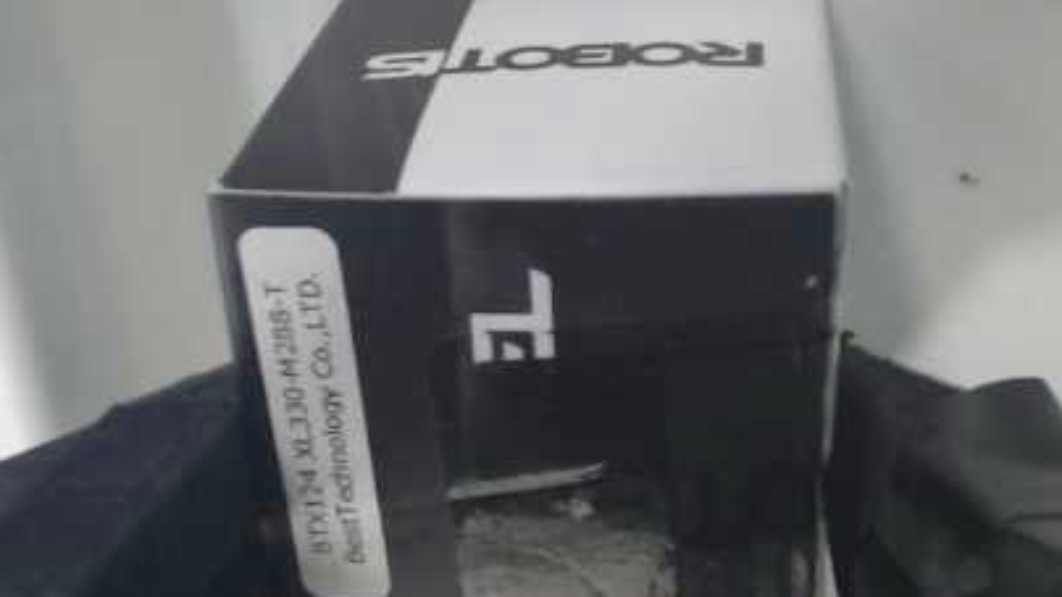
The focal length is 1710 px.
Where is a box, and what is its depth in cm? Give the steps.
Position in the image: (529, 216)
Opposite edges: (248, 386), (829, 386)
Apparent size = 829 - 248 = 581 px
Physical size ≈ 4.7 cm
Distance = focal length * physical size / apparent size = 1710 * 4.7 / 581 = 13.8 cm
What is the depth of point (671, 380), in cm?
13.6
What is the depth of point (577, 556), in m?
0.146
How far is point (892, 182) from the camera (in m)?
0.172
